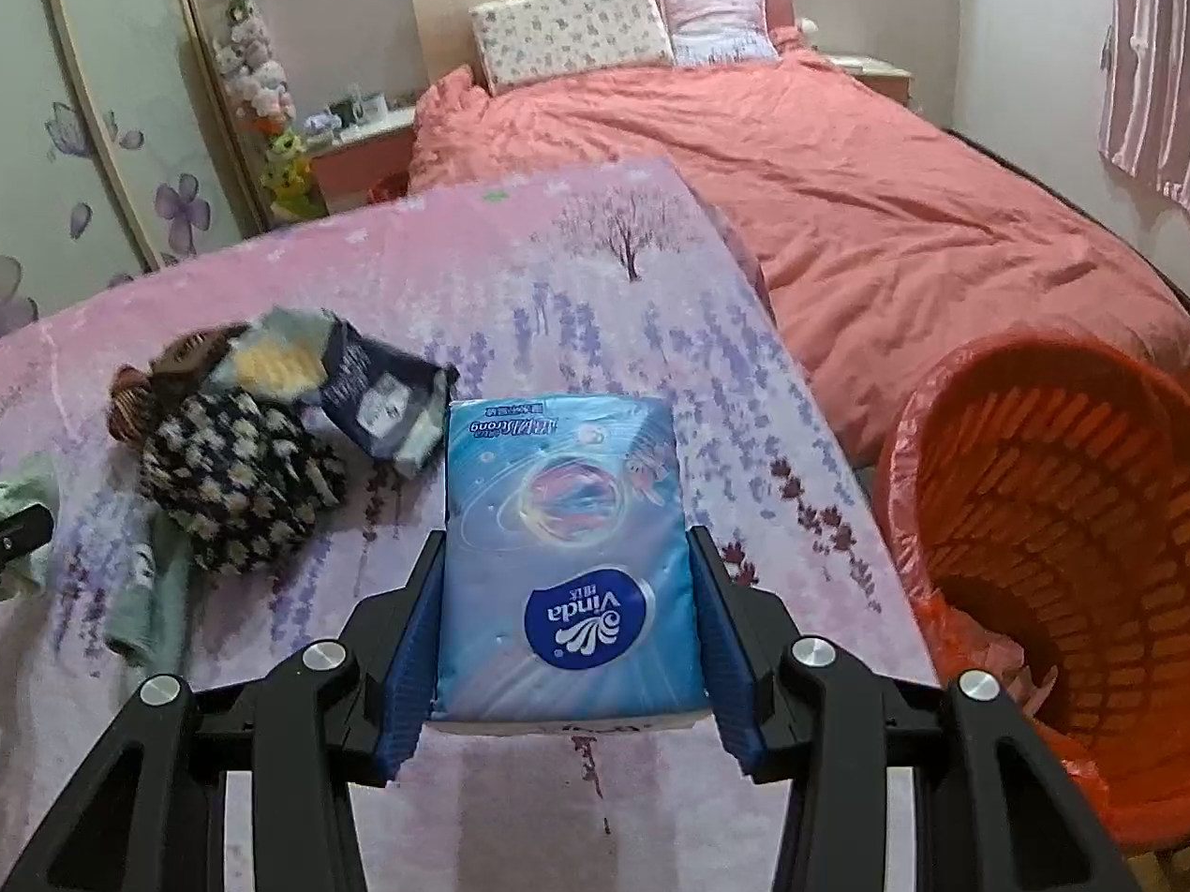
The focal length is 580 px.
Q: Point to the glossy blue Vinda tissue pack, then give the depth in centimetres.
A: (569, 542), 10.6 cm
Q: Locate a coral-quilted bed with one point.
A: (855, 195)
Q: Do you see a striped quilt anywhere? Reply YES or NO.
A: NO
